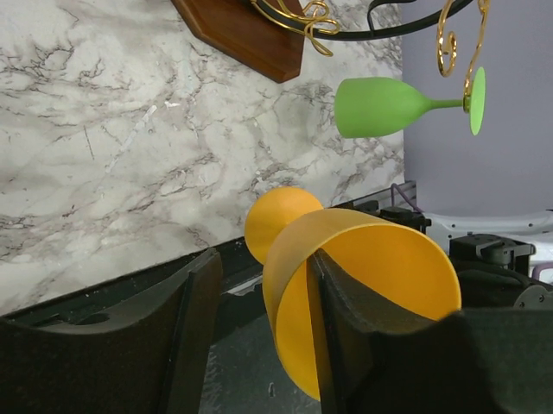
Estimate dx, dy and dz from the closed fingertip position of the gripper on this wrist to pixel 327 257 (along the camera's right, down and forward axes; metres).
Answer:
(0.025, -0.001, -0.023)

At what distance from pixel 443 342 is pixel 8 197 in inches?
13.58

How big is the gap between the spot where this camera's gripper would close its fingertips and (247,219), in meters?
0.139

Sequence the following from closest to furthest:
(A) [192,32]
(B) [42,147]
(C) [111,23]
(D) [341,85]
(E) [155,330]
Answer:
(E) [155,330] → (B) [42,147] → (C) [111,23] → (A) [192,32] → (D) [341,85]

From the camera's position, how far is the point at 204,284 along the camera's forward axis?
119 millimetres

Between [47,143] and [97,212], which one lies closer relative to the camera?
[47,143]

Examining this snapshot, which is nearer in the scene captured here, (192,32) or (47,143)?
(47,143)

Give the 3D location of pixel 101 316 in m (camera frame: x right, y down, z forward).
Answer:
(-0.041, 0.024, 0.076)

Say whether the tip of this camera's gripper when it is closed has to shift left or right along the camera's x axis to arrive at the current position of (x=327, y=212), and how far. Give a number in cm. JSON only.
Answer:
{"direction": "right", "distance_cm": 3.0}

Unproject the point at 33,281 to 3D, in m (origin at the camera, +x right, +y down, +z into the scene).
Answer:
(-0.218, 0.062, 0.297)

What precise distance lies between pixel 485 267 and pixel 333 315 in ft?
1.064

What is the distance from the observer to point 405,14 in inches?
30.91

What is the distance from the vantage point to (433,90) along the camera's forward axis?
78.6cm

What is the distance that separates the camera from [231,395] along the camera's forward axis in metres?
0.475

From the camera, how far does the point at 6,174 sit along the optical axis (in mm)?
278

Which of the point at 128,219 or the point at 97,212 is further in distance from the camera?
the point at 128,219

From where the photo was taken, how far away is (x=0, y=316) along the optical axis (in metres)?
0.282

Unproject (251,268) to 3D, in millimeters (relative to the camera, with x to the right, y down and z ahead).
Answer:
(-40, 82, 488)

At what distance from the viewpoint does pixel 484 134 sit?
0.740 m

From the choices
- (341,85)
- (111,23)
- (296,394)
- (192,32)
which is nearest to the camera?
(111,23)

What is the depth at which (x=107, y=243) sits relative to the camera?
1.118 ft

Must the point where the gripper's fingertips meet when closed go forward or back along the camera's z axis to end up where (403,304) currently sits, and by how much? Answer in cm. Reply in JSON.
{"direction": "forward", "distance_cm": 2.3}

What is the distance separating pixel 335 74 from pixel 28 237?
0.519 m

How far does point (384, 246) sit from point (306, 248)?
58 millimetres

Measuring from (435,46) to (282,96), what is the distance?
47.8cm

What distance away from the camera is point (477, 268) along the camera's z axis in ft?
1.148

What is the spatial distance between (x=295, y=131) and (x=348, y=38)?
0.151 m
